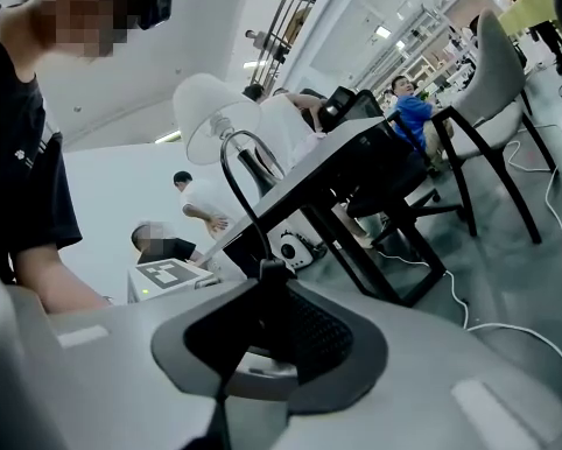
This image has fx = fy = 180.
Depth reading at the surface at (332, 272)? Answer in a sentence. Looking through the camera, the surface at (332, 272) is about 1.44 metres away.
Measure the surface at (154, 129) to the surface at (138, 85), straight line. Answer in a sentence. The distance separating the surface at (154, 129) and the surface at (138, 85) is roughly 1.74 metres.
I want to know how far the surface at (409, 304) is from the camera. Answer in a sentence. The z-distance from the camera to the surface at (409, 304) is 0.66 metres.
How far are the surface at (332, 272) and the surface at (307, 35) from each other? Answer in a sentence. Measured point to point, the surface at (332, 272) and the surface at (307, 35) are 3.41 metres apart.
